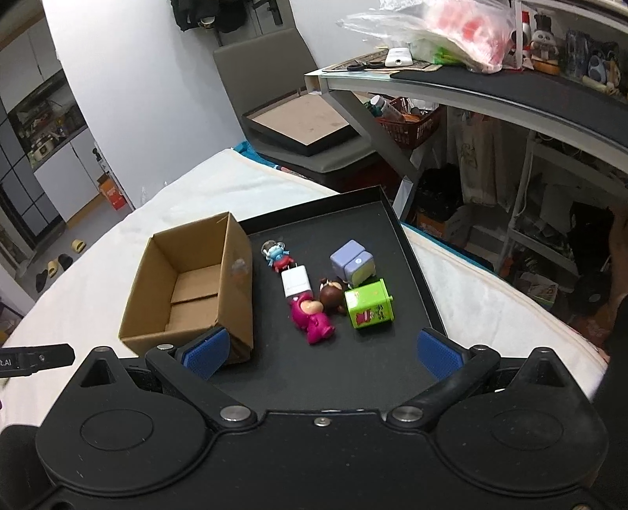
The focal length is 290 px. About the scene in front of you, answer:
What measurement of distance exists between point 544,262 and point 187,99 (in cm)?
190.0

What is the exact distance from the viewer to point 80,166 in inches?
75.14

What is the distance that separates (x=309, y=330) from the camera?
35.6cm

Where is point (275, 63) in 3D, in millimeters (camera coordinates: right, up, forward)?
(-175, 720, 902)

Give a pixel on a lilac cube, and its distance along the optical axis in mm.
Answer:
(353, 261), 382 mm

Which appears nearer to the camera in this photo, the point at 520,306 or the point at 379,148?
the point at 520,306

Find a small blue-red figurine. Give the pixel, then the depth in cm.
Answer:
[277, 255], 44.9 cm

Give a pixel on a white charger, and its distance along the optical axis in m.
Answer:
(295,281), 0.409 m

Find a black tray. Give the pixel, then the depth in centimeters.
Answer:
[353,377], 31.9 centimeters

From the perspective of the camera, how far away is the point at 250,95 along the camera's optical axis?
88.9 cm

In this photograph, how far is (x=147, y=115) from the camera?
1.32 metres

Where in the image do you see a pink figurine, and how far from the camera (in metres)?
(312,320), 0.350 metres

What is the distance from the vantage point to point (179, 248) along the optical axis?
446 millimetres

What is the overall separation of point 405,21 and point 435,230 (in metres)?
0.62

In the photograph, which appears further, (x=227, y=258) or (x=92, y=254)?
(x=92, y=254)

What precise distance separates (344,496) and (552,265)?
86.7 cm

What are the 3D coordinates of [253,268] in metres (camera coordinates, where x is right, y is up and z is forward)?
(-0.114, -0.017, 0.470)

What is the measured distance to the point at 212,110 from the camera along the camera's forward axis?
1.57 metres

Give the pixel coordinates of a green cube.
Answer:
(371, 310)

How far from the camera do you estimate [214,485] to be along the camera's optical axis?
0.116 feet

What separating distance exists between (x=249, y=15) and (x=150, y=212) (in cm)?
110.9

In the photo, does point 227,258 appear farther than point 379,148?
No

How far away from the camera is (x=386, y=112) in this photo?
618 mm
